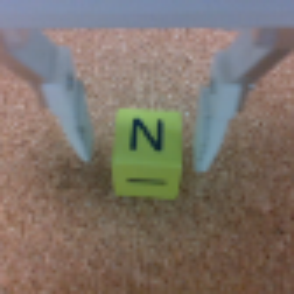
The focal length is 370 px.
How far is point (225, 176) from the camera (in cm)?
21.0
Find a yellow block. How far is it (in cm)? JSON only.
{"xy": [148, 152], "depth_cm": 17.9}
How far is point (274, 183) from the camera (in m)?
0.208
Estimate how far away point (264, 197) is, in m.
0.203
